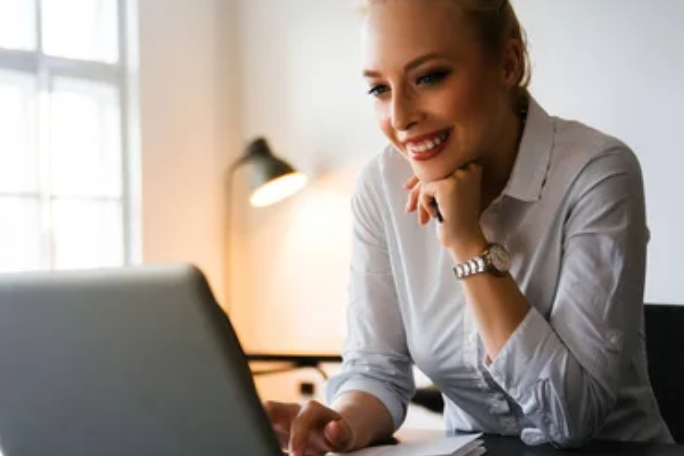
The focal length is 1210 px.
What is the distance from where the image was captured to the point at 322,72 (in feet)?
18.1

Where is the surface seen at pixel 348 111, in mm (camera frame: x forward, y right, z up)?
(5398, 28, 521)

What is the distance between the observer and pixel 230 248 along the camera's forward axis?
19.3 feet

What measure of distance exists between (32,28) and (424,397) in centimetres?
243

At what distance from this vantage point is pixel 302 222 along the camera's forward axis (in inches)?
220

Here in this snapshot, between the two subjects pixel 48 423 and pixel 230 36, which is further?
pixel 230 36

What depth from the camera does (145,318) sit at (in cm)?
89

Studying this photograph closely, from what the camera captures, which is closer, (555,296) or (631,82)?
(555,296)

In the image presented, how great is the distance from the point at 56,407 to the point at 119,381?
9 cm

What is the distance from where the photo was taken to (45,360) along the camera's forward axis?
3.25 ft

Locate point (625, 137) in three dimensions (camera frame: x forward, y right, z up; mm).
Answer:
(4590, 1062, 340)

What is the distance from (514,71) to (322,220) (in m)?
3.88

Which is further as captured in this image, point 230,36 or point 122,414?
point 230,36

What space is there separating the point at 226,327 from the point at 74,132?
4.62 meters

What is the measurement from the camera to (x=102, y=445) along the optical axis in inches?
39.6

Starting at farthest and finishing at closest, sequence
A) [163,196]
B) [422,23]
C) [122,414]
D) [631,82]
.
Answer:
[163,196] > [631,82] > [422,23] > [122,414]

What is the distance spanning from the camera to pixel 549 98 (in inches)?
190

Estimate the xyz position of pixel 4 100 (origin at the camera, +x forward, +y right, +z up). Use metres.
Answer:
(4.99, -1.42, 0.54)

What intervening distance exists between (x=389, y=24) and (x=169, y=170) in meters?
4.14

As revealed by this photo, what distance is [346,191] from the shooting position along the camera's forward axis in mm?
5401

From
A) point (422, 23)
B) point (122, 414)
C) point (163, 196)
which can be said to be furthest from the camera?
point (163, 196)

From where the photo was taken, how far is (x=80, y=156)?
5345mm

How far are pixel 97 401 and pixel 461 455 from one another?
40cm
